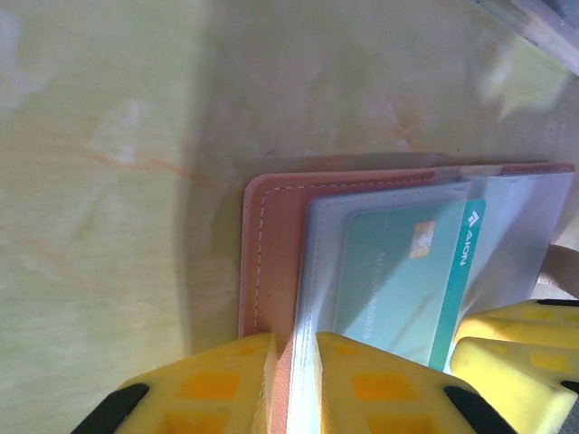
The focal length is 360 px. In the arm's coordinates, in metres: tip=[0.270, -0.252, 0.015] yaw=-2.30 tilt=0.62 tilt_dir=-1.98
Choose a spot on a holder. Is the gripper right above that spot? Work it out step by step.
Holder: at (271, 253)
Spot straight below the gripper: (293, 327)
Gap right in the picture: about -0.006 m
Gap up in the picture: about 0.024 m
Picture right, in the arm's axes = (cos(yaw), sin(yaw)) = (cos(-2.30), sin(-2.30)) = (-0.666, -0.746)
Picture up, in the arm's axes = (-sin(yaw), cos(yaw)) = (0.746, -0.666)
Move = gap right * picture right + gap up * picture up = -0.006 * (-0.666, -0.746) + 0.024 * (0.746, -0.666) = (0.022, -0.012) m
New position = tip + move = (0.270, -0.252) + (0.022, -0.012) = (0.292, -0.264) m
Length of the move = sqrt(0.022^2 + (-0.012)^2) = 0.025 m
Lined up (within 0.02 m)? 0.025 >= 0.02, so no
